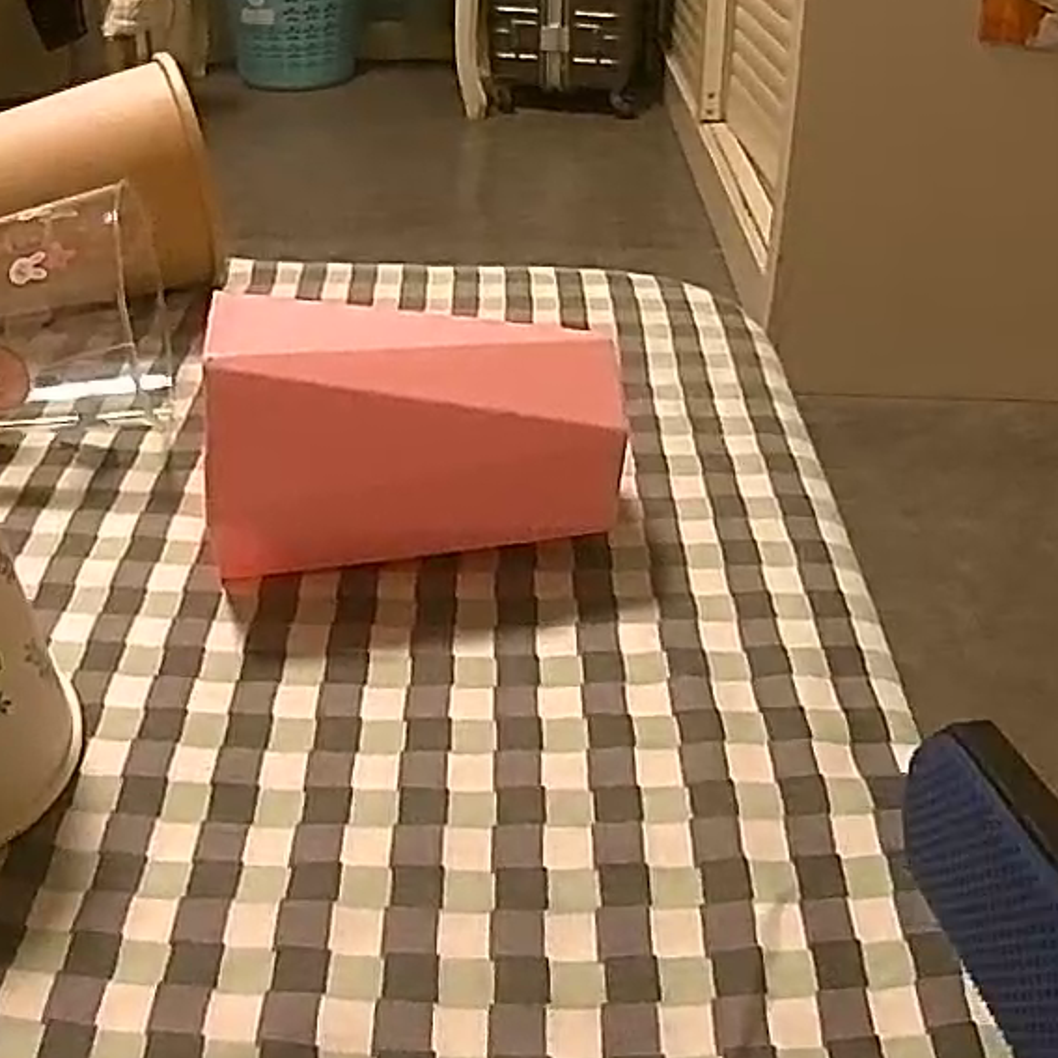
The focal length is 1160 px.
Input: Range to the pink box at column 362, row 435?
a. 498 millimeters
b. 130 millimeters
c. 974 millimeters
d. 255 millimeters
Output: d.
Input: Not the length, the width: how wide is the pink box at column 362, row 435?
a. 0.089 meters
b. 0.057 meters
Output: b.
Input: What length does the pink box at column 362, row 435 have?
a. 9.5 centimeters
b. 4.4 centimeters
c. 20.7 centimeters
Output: a.
